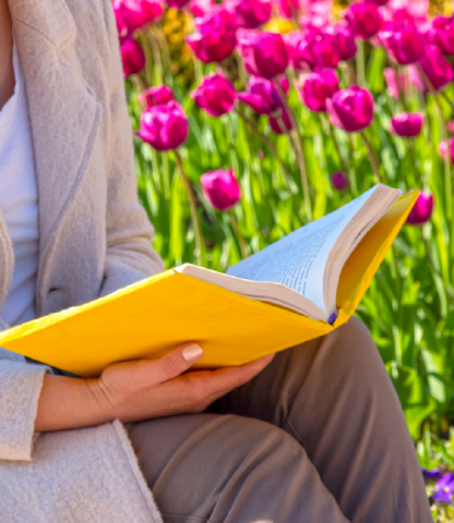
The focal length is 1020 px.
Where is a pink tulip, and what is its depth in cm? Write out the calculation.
Pixel: (214, 36)
Opposite edges: (202, 61), (226, 11)
Size in the image = sqrt((226 - 202)^2 + (61 - 11)^2) = 55 px
Real size ≈ 6.0 cm
Distance = focal length * real size / size in the image = 1020 * 6.0 / 55 = 111.3 cm
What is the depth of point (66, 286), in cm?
73.5
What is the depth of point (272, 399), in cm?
65.6
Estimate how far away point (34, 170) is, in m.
0.71
